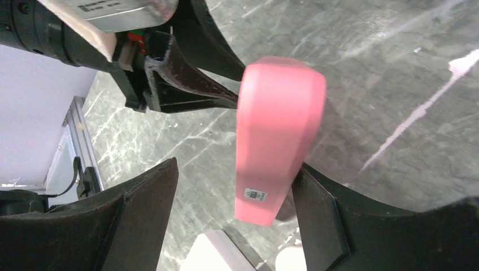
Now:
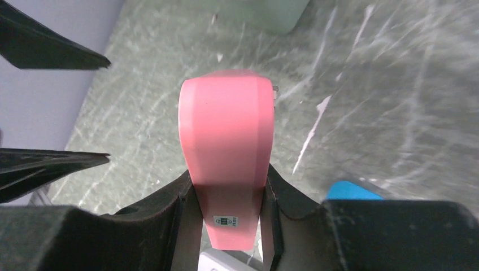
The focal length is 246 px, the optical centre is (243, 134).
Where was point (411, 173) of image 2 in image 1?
out of view
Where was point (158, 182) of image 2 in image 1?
[176, 125]
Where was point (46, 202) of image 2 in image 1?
[80, 116]
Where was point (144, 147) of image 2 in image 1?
hidden
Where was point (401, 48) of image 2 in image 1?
out of view
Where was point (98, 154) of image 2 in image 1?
moved
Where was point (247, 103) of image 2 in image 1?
moved
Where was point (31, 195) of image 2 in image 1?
[70, 105]
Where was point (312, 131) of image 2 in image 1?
[423, 108]
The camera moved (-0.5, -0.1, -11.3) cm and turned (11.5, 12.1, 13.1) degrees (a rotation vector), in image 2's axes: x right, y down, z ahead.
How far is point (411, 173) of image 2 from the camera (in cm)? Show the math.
In image 1: out of view, so can't triangulate
Estimated depth ~ 23.6 cm
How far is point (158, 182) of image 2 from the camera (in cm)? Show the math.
In image 1: (176, 125)
Lens distortion: small
Without the rotation = (176, 125) rotated by (-11.5, -12.1, -13.1) degrees = (120, 200)
Parallax in x = 120 - 158 = -38 px
Pixels from centre = 120 - 243 = -123 px
Depth = (focal length * move right - pixels from centre * move ahead) / parallax = (246 * (-0.5) - (-123) * (-11.3)) / (-38) = (-123 - 1389.9) / (-38) = -1512.9 / (-38) = 39.8 cm
